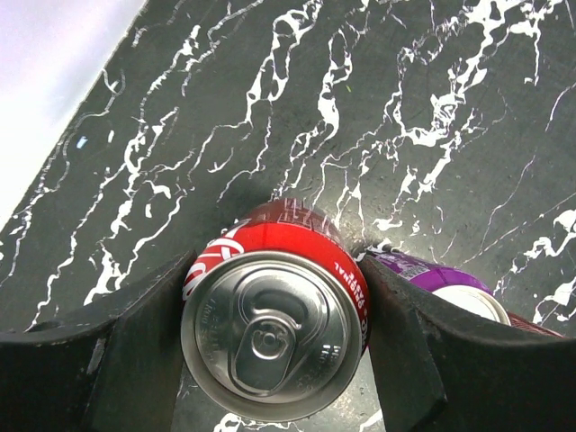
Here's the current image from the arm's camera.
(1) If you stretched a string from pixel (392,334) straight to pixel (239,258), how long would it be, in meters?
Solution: 0.051 meters
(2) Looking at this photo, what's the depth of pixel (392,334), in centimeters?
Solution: 10.6 centimeters
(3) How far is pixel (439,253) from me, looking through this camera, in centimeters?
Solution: 28.7 centimeters
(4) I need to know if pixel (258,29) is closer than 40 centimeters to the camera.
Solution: yes
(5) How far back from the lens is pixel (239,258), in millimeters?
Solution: 102 millimeters
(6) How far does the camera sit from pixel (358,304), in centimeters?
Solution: 11.0 centimeters
